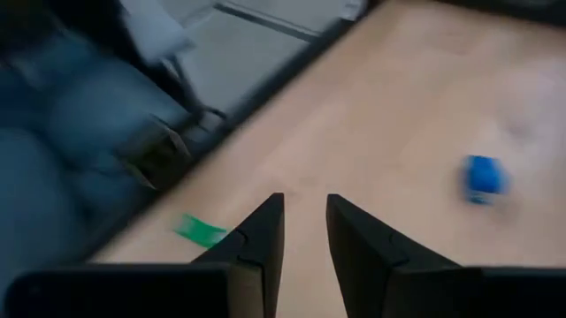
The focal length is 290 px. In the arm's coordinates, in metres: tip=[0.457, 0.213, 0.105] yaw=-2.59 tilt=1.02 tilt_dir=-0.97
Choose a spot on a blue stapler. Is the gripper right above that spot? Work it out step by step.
Blue stapler: at (484, 177)
Going straight down, the gripper lands at: (308, 287)
Offset right in the image ~ 0.139 m
Offset up in the image ~ 0.072 m
Image right, in the arm's axes = (cos(yaw), sin(yaw)) = (cos(-2.59), sin(-2.59)) = (-0.852, -0.524)
Image up, in the arm's axes = (-sin(yaw), cos(yaw)) = (0.524, -0.852)
Move = offset right * image right + offset up * image up = 0.139 * (-0.852, -0.524) + 0.072 * (0.524, -0.852) = (-0.081, -0.134) m
Target = tip + move = (0.457, 0.213) + (-0.081, -0.134) = (0.376, 0.079) m
Distance to move = sqrt((-0.081)**2 + (-0.134)**2) = 0.157 m
Lined up (within 0.02 m)? 0.157 >= 0.02, so no
